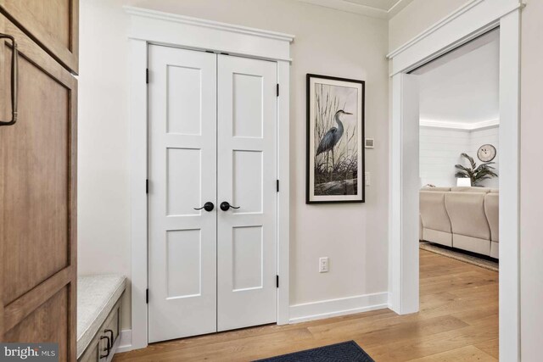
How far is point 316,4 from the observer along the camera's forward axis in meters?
2.31

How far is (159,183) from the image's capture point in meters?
1.96

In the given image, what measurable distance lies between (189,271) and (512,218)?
2.04 metres

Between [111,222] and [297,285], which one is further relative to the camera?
[297,285]

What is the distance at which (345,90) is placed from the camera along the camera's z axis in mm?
2381

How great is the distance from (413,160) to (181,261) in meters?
2.08

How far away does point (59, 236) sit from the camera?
2.84 ft

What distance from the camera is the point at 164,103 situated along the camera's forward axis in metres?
1.96

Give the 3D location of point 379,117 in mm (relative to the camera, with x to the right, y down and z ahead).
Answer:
(979, -576, 2498)

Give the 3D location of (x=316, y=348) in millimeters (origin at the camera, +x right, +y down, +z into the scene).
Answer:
(312, 1148, 1896)

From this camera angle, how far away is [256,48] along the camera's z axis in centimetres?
212

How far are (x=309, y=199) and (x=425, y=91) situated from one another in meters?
4.12

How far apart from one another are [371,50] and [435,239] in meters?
3.56

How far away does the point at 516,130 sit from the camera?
150 centimetres

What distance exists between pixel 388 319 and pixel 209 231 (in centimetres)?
165

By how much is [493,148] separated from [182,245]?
8665 mm

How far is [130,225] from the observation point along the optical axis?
190 cm

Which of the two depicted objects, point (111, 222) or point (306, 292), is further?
point (306, 292)

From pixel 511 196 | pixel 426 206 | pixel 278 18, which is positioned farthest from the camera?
pixel 426 206

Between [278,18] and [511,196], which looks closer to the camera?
[511,196]

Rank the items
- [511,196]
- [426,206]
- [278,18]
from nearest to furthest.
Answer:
[511,196]
[278,18]
[426,206]

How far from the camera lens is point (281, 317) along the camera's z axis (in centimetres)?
221

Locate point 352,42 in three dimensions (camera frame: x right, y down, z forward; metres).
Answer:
(0.71, -1.21, 2.41)
